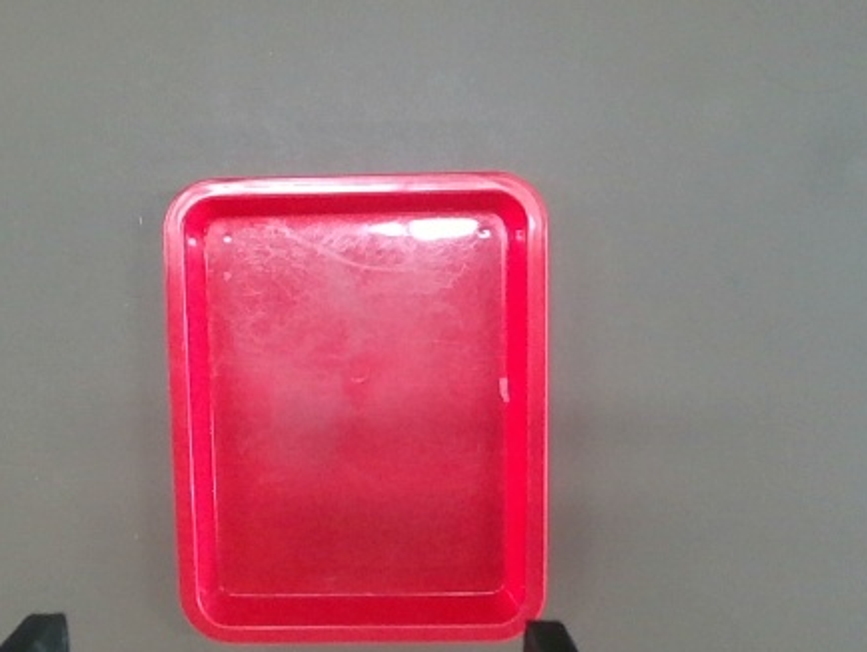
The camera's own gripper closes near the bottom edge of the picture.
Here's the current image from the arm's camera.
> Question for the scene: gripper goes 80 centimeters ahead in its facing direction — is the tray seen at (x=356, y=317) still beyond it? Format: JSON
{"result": false}
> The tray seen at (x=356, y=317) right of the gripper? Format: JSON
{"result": true}
